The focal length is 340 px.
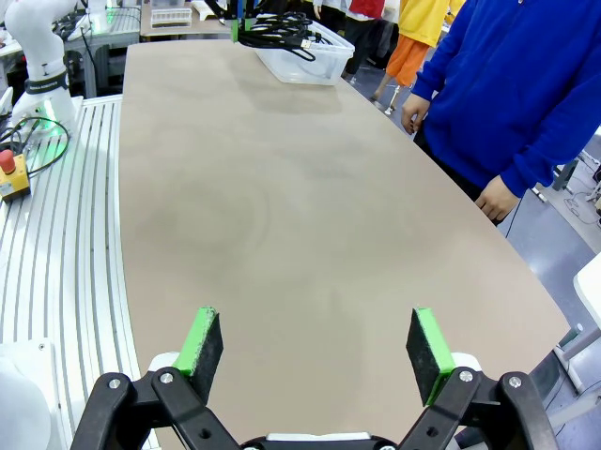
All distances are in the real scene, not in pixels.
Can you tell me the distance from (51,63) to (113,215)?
491 millimetres

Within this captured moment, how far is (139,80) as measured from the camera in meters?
0.691

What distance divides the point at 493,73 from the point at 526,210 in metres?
2.248

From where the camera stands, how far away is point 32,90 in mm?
630

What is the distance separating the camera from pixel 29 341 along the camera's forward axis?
367 mm

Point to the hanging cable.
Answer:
(273, 29)

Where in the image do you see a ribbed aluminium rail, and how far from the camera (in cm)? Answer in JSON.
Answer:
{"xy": [66, 224], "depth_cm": 54.6}

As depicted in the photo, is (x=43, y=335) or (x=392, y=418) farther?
(x=43, y=335)

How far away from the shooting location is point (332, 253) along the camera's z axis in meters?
0.434

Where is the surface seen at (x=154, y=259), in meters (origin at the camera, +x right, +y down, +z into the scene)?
(-0.171, 0.029, 0.371)

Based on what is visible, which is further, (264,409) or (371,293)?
(371,293)

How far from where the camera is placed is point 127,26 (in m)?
1.637

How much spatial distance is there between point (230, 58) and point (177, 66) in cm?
16.4

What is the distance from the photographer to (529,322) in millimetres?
417

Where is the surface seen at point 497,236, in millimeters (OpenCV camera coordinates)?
(352, 5, 543)

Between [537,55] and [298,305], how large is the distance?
73.5 cm

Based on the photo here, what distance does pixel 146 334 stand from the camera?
307 millimetres

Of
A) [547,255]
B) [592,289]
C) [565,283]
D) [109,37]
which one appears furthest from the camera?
[547,255]

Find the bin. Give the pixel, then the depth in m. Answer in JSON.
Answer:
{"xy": [319, 69], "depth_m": 0.791}

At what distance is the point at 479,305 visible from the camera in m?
0.422
